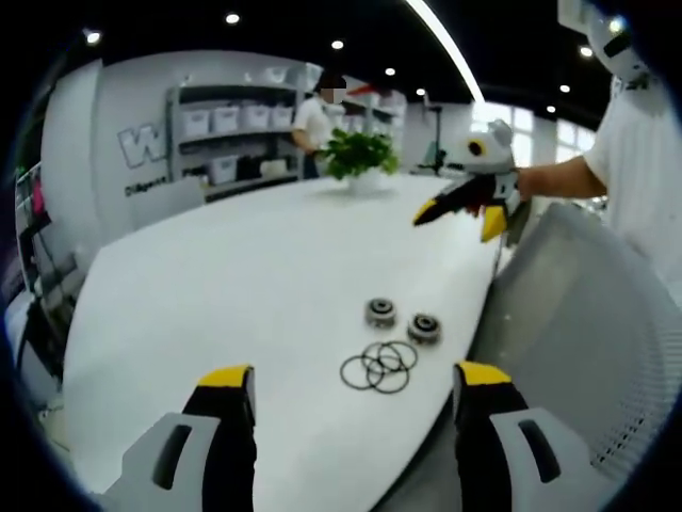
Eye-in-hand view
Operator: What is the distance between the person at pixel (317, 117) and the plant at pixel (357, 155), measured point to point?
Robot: Roughly 116.2 cm.
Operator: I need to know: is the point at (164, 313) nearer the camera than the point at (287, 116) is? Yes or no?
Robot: yes
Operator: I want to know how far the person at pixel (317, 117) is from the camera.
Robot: Maybe 164.3 cm.
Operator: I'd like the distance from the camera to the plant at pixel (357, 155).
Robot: That's 85.2 cm.
